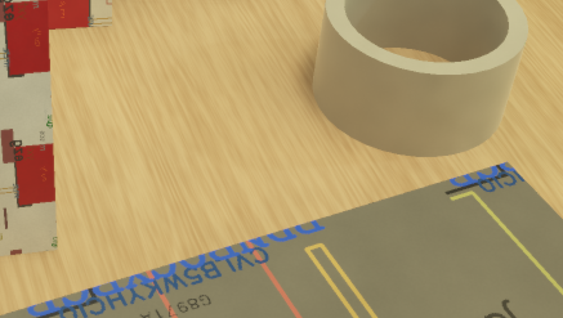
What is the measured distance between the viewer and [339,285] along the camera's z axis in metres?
0.395

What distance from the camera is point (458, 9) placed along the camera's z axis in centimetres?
57.5

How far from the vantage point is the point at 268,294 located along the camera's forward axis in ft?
1.275

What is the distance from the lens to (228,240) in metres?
0.483

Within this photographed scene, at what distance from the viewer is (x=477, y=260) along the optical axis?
1.350 ft

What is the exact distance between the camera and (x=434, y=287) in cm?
39.9
